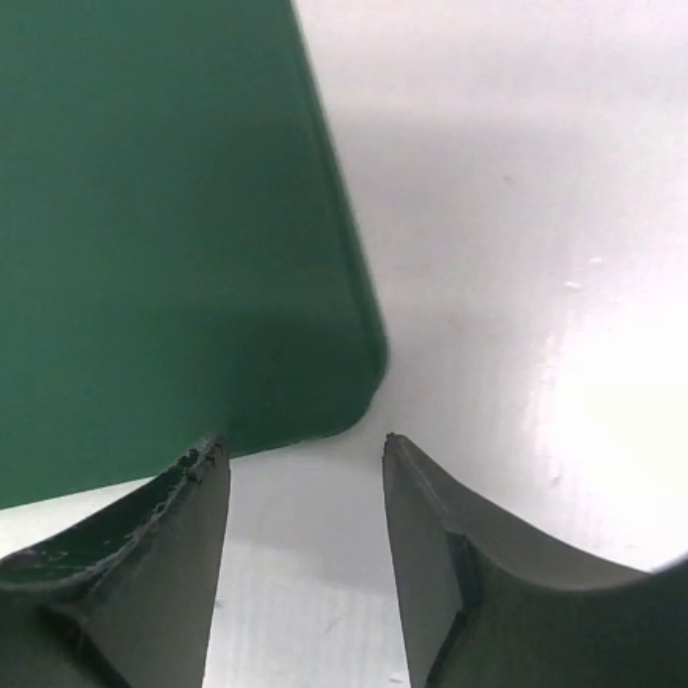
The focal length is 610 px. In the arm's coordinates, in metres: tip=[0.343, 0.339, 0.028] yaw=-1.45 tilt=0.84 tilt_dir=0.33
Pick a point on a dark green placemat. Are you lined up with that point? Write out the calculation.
Dark green placemat: pixel (86, 260)
Spot straight below the gripper: (312, 445)
Offset right in the picture ≈ -0.063 m
Offset up in the picture ≈ 0.049 m
Picture right, in the arm's axes = (cos(yaw), sin(yaw)) = (cos(-1.45), sin(-1.45)) = (0.121, -0.993)
Picture up, in the arm's axes = (-sin(yaw), cos(yaw)) = (0.993, 0.121)
Move = offset right × picture right + offset up × picture up = -0.063 × (0.121, -0.993) + 0.049 × (0.993, 0.121) = (0.041, 0.068) m
New position = tip + move = (0.343, 0.339) + (0.041, 0.068) = (0.384, 0.407) m
Distance to move = √(0.041² + 0.068²) = 0.079 m
Lined up (within 0.02 m)? 0.079 ≥ 0.02, so no
